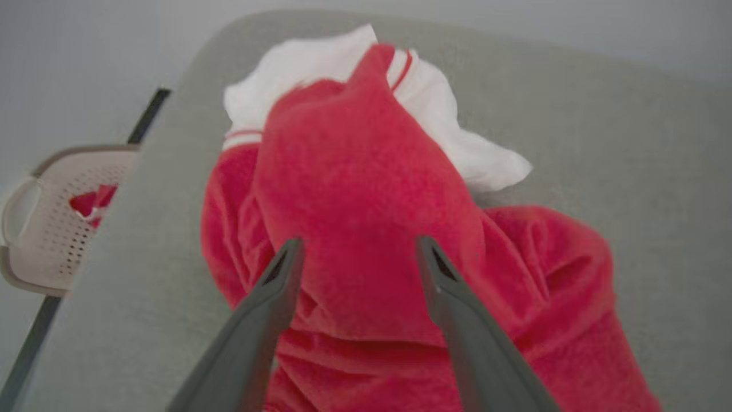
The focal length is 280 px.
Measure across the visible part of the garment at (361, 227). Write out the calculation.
Physical size: about 22.0 cm
Opposite edges: (201, 227), (587, 227)
Size in the image = 587 - 201 = 386 px
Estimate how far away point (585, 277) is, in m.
0.132
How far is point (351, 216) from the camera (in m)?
0.130
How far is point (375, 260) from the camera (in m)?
0.125
